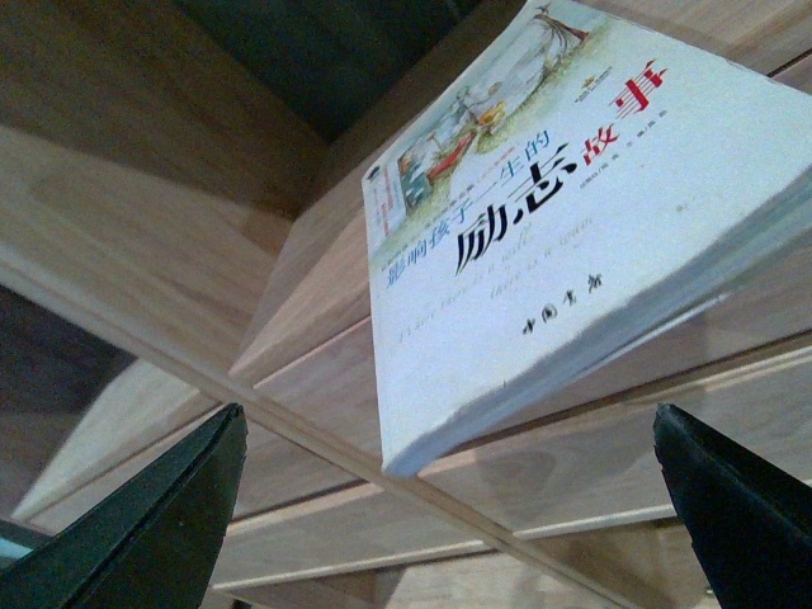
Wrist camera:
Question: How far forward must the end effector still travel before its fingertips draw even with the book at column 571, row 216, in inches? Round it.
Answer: The book at column 571, row 216: 3 inches.

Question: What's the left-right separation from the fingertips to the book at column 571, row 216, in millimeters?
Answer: About 41 millimeters to the right, I think.

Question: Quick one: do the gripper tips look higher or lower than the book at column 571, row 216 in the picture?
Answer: In the picture, the gripper tips appear lower than the book at column 571, row 216.

